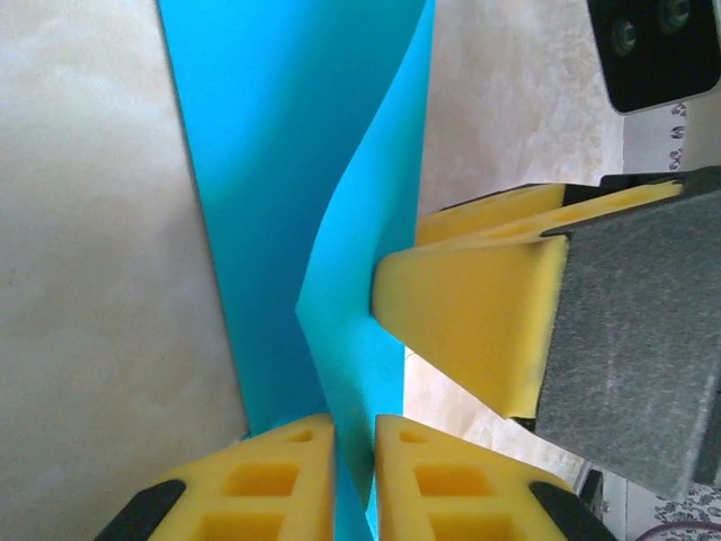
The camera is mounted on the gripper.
From the current fingertip position, the paper plane at (282, 158) is reached by moving 0.02 m left, 0.05 m up and 0.03 m forward.
